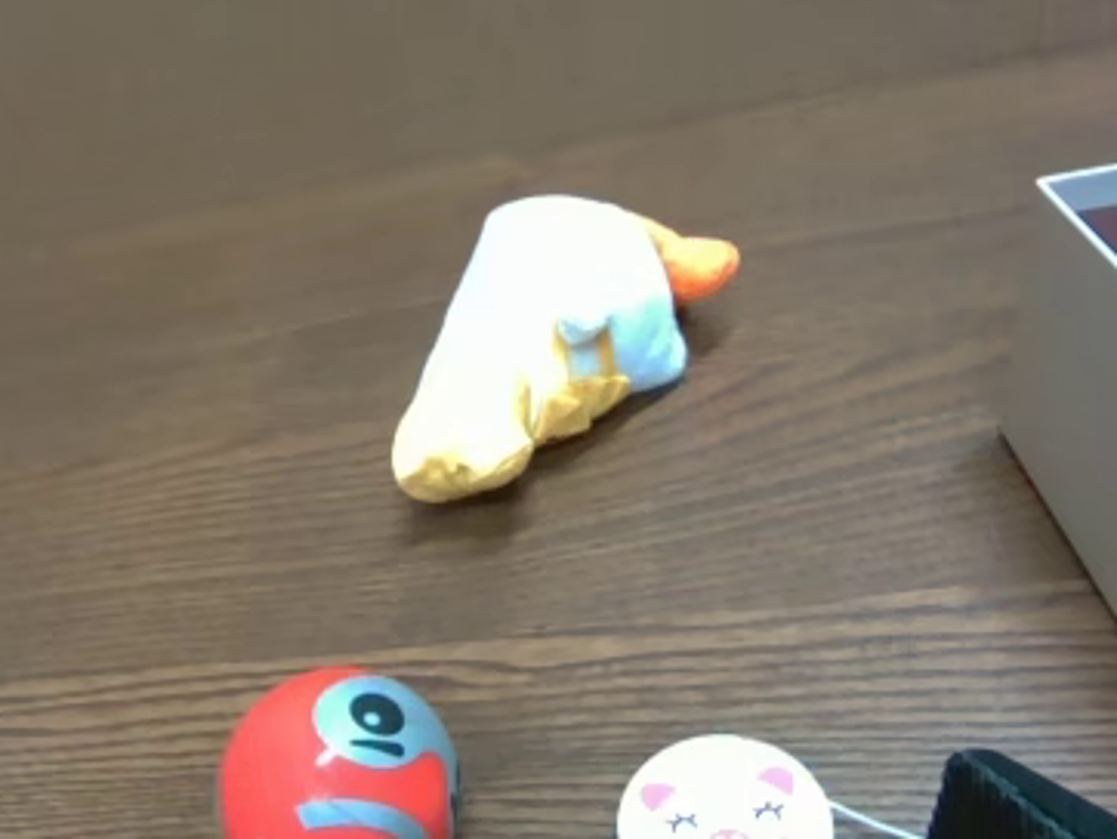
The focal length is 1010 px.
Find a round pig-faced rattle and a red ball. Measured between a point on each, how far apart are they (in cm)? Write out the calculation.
Round pig-faced rattle: at (726, 809), depth ≈ 24.0 cm
Red ball: at (340, 775), depth ≈ 22.0 cm
Gap across the image ≈ 9.2 cm
Depth gap = 24.0 - 22.0 = 2.0 cm
Total distance = √(gap across the image² + depth gap²) = √(9.2² + 2.0²) = 9.4 cm
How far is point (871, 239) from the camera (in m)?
0.44
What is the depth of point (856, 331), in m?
0.39
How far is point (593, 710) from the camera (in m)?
0.28
